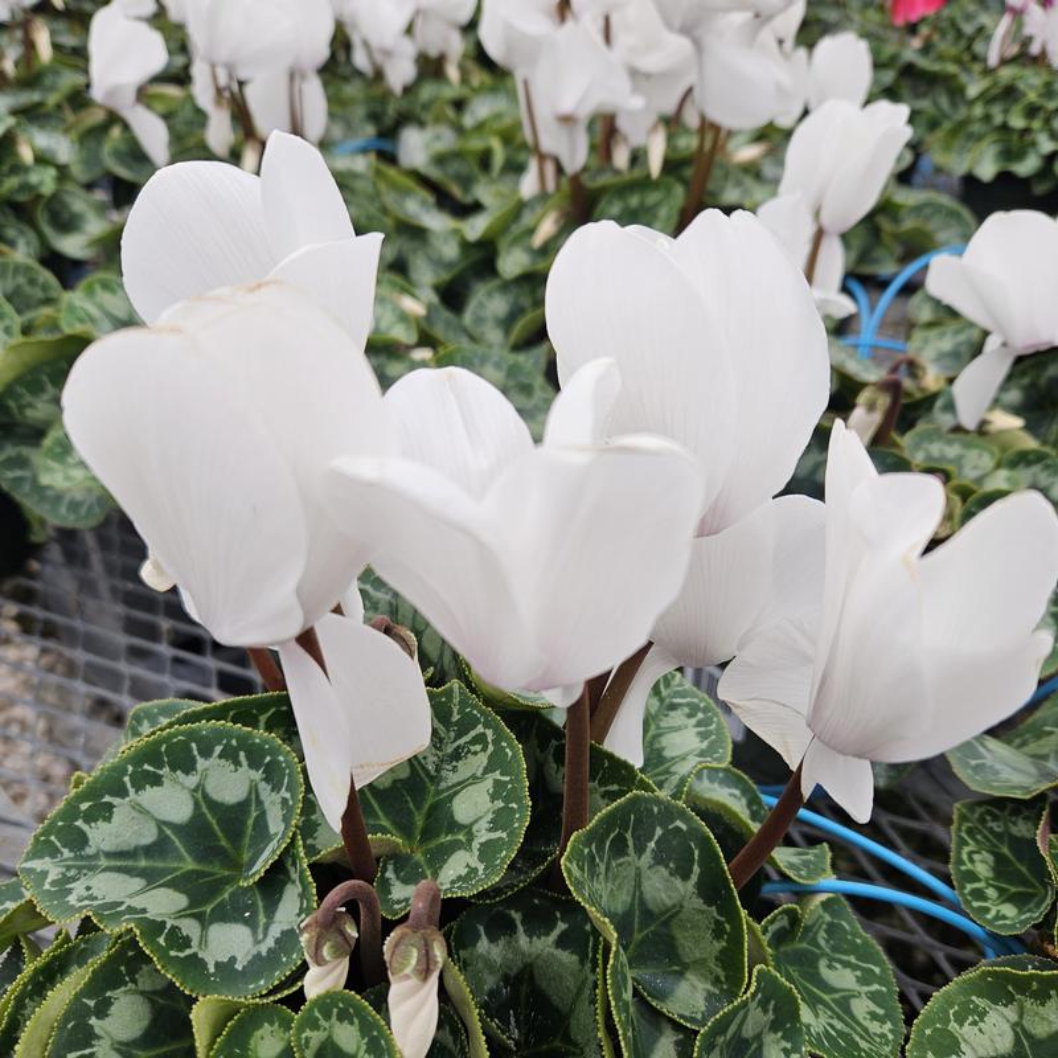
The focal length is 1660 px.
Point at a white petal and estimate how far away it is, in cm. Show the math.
Position in the image: (761, 349)
Edge pixels: (742, 212), (779, 489)
Size in the image = √((779 − 742)² + (489 − 212)²) = 279 px
Physical size ≈ 3.9 cm
Distance = focal length × physical size / size in the image = 1660 × 3.9 / 279 = 23.2 cm
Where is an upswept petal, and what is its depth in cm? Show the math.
Position in the image: (307, 422)
Edge pixels: (257, 284), (357, 573)
Size in the image = √((357 − 257)² + (573 − 284)²) = 306 px
Physical size ≈ 3.6 cm
Distance = focal length × physical size / size in the image = 1660 × 3.6 / 306 = 19.5 cm
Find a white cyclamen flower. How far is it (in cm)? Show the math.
Position in the image: (257, 501)
Edge pixels: (173, 307), (376, 775)
Size in the image = √((376 − 173)² + (775 − 307)²) = 510 px
Physical size ≈ 6.2 cm
Distance = focal length × physical size / size in the image = 1660 × 6.2 / 510 = 20.2 cm
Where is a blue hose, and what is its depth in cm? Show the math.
Position in the image: (903, 902)
Edge pixels: (766, 884), (1012, 944)
Size in the image = √((1012 − 766)² + (944 − 884)²) = 253 px
Physical size ≈ 5.6 cm
Distance = focal length × physical size / size in the image = 1660 × 5.6 / 253 = 36.7 cm
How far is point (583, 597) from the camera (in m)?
0.20
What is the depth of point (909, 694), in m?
0.22
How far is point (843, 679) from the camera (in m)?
0.23
